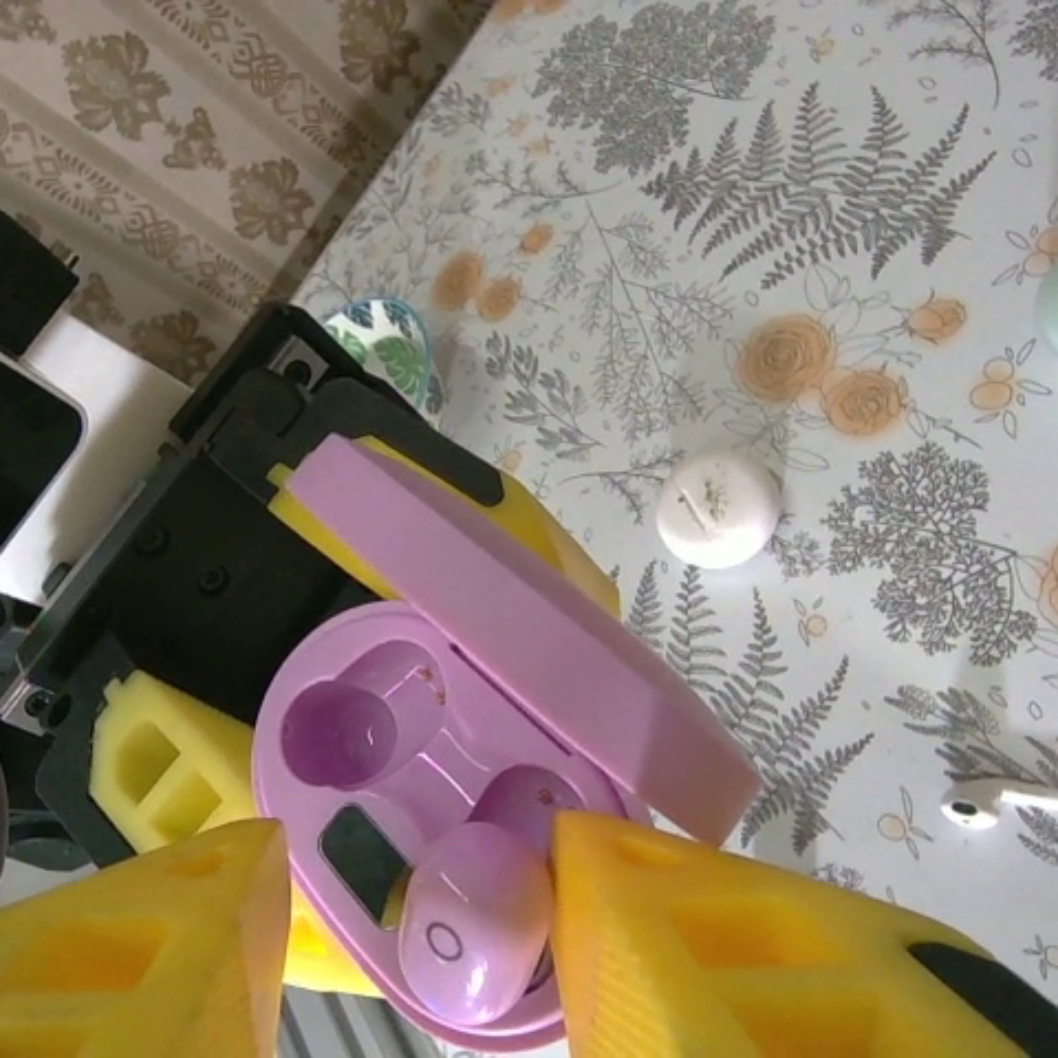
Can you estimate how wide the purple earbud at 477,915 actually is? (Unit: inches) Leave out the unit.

0.6

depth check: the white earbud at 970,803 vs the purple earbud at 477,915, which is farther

white earbud

